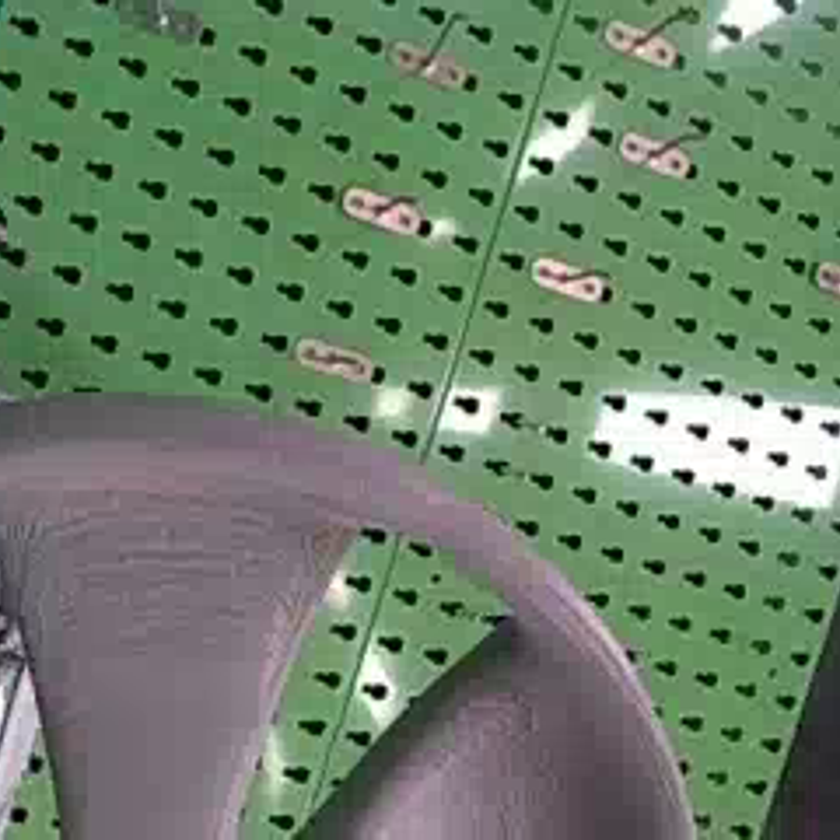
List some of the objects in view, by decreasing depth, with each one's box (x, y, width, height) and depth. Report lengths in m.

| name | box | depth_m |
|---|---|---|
| metal pegboard hook | [500, 413, 70, 31] | 0.758 |
| metal pegboard hook | [532, 259, 80, 45] | 0.742 |
| metal pegboard hook | [294, 340, 84, 45] | 0.713 |

